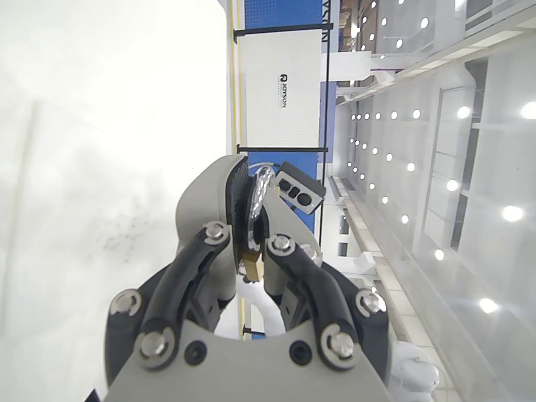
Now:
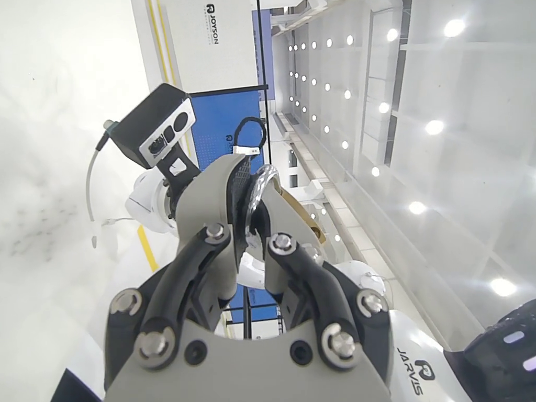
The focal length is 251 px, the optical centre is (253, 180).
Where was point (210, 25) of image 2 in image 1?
[281, 91]
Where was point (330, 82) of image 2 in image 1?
[392, 153]
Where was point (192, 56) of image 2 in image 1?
[261, 116]
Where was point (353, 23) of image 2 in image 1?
[420, 99]
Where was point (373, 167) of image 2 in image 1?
[437, 249]
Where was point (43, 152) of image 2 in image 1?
[144, 172]
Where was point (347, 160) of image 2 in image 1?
[406, 237]
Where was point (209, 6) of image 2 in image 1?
[282, 76]
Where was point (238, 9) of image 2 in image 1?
[308, 79]
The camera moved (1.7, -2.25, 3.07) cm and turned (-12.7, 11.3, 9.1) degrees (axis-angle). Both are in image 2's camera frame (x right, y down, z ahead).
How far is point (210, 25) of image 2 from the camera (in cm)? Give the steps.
Same point in image 1: (281, 91)
Lens distortion: small
Without the rotation = (281, 91) rotated by (12.7, -11.3, -9.1) degrees = (211, 22)
Shift in y = 22 - 25 = -3 px, too small to triangulate
Depth by eye ~ 268.6 cm
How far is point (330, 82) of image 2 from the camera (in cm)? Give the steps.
Same point in image 1: (392, 153)
Lens distortion: small
Without the rotation = (392, 153) rotated by (12.7, -11.3, -9.1) degrees = (329, 81)
Shift in x = 329 - 330 = -1 px, too small to triangulate
Depth by eye ~ 618.9 cm
